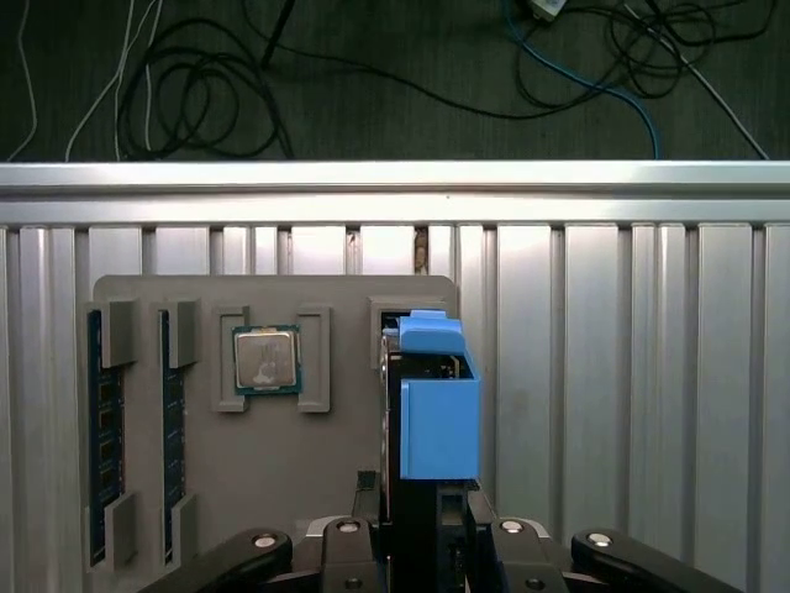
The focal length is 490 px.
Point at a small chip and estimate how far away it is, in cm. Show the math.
Pixel: (267, 351)
Opposite edges: (266, 328), (266, 391)
Size in the image = 391 - 328 = 63 px
Real size ≈ 3.4 cm
Distance = focal length × real size / size in the image = 490 × 3.4 / 63 = 26.4 cm
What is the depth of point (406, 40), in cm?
111.4
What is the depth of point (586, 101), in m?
1.117
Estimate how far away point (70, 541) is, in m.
0.288
